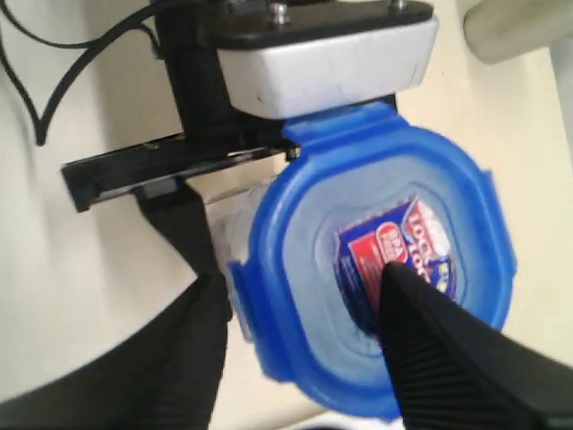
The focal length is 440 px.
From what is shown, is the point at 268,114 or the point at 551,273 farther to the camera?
the point at 551,273

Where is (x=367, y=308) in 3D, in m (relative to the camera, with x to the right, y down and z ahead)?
(0.023, 0.031, 0.125)

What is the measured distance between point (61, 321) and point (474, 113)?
366mm

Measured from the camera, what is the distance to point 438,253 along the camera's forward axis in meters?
0.136

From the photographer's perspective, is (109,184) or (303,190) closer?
(303,190)

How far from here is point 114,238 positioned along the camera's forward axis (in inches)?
10.06

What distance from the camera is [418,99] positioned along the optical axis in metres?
0.377

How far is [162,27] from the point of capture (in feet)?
0.522

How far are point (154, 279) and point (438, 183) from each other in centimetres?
18.4

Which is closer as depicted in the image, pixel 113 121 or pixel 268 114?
pixel 268 114

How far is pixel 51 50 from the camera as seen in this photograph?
25.2cm

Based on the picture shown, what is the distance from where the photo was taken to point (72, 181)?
0.148 meters

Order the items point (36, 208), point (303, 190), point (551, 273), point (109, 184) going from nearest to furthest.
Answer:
point (303, 190) < point (109, 184) < point (36, 208) < point (551, 273)

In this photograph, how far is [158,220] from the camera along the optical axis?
0.537ft

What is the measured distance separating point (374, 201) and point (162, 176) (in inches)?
3.03

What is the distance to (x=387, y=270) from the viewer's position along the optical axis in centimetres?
11.3

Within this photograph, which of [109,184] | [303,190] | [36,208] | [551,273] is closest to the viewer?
[303,190]

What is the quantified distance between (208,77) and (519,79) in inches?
15.51

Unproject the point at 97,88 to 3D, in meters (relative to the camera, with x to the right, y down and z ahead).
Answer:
(-0.111, -0.064, 0.260)

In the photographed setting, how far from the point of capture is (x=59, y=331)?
0.782ft

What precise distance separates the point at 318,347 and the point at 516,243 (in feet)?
1.160

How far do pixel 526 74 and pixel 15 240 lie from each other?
46.3cm

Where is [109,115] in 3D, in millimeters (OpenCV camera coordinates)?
(-104, -48, 262)
